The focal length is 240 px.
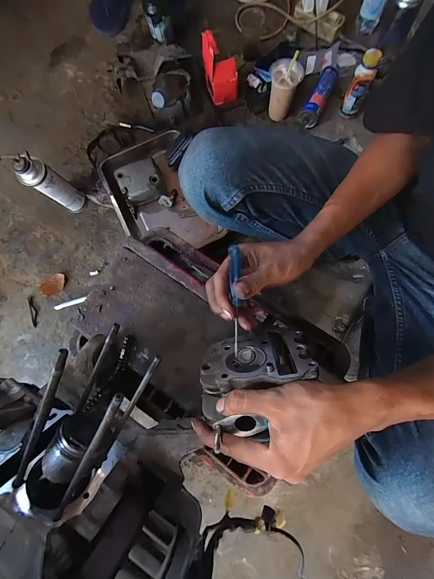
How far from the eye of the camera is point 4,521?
21.7 centimetres

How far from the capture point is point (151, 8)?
67.7 centimetres

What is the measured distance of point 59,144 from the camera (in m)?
0.759

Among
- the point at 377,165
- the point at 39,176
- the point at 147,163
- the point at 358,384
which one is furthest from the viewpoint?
the point at 147,163

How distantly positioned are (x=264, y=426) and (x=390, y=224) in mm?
389

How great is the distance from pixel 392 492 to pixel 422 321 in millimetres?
228

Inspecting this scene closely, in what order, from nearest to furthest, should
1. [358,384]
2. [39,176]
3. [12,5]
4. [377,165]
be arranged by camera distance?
[358,384] < [377,165] < [39,176] < [12,5]

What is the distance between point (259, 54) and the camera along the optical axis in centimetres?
79.3

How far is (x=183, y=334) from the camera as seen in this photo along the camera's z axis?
38.5cm

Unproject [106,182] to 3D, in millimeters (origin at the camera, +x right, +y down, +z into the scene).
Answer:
(-295, -285, 674)

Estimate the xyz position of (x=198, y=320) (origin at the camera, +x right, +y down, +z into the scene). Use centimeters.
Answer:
(-2.9, 5.0, 38.3)

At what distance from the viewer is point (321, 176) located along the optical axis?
362 mm

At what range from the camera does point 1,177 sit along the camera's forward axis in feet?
2.565

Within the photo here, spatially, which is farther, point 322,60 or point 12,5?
point 12,5

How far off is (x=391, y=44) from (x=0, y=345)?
128.1cm

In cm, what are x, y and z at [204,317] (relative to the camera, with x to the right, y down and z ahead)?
(-1.9, 4.6, 38.2)

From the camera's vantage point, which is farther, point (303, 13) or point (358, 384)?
point (303, 13)

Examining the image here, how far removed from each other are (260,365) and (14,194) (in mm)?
914

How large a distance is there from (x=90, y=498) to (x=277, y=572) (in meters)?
0.625

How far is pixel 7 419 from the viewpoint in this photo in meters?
0.266

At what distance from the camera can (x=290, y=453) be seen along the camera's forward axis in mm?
201

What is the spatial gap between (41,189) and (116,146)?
265 millimetres
